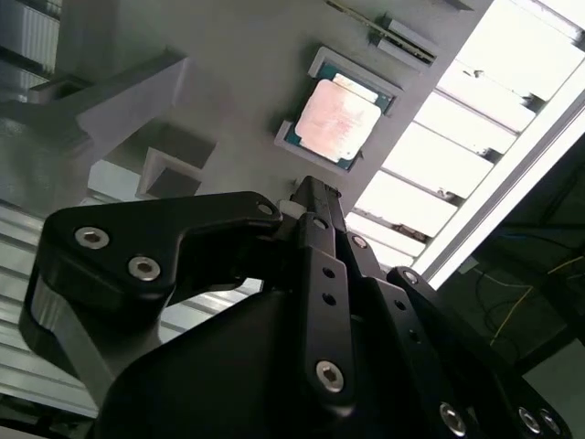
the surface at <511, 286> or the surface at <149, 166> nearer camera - the surface at <149, 166>
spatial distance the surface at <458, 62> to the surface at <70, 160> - 218 mm
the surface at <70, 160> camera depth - 109 mm
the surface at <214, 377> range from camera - 62 mm
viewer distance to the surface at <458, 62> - 221 mm
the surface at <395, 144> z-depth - 243 mm
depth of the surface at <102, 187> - 277 mm
